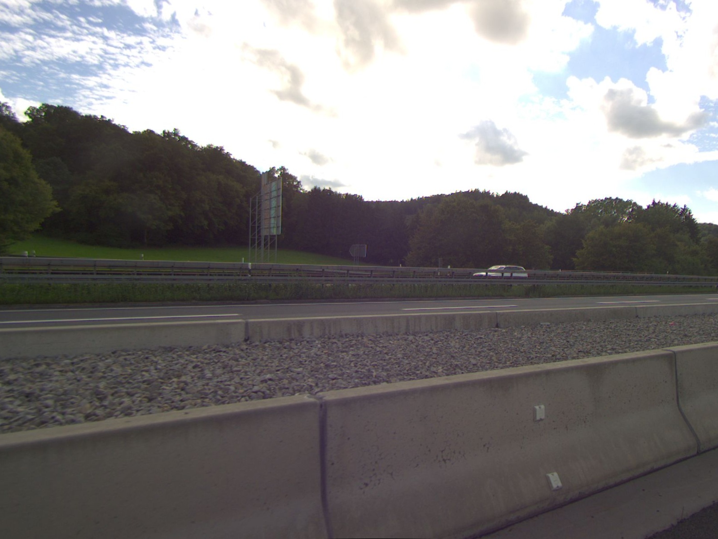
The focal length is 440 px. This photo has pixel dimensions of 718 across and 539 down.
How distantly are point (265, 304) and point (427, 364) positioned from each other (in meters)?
13.2

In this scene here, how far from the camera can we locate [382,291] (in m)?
21.9

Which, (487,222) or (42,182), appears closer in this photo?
(42,182)

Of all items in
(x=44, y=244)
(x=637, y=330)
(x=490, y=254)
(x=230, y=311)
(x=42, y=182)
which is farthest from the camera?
(x=44, y=244)

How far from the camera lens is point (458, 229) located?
54.8 metres

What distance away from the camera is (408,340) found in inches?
188

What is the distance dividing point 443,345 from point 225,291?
15.1 m

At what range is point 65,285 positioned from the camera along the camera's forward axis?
1651 centimetres

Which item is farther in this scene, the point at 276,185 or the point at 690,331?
the point at 276,185

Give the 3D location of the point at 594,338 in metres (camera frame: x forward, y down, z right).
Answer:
(5.36, 0.83, 2.94)

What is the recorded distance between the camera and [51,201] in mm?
37662

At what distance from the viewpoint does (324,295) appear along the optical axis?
20.3 meters

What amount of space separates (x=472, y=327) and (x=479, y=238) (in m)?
55.1

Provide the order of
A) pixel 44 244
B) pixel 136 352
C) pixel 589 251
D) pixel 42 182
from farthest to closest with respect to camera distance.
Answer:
1. pixel 44 244
2. pixel 589 251
3. pixel 42 182
4. pixel 136 352

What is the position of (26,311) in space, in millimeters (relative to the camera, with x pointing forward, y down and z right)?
(12960, 1122, -9367)

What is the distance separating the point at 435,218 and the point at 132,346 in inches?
2037

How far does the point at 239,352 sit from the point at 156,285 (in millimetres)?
15056

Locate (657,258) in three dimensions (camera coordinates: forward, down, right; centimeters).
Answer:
(7091, -177, 4956)

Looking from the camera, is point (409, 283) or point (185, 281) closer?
point (185, 281)

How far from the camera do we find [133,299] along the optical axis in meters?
16.7

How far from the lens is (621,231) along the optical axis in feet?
230

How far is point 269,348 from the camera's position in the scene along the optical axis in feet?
13.9

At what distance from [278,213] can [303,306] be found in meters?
18.7
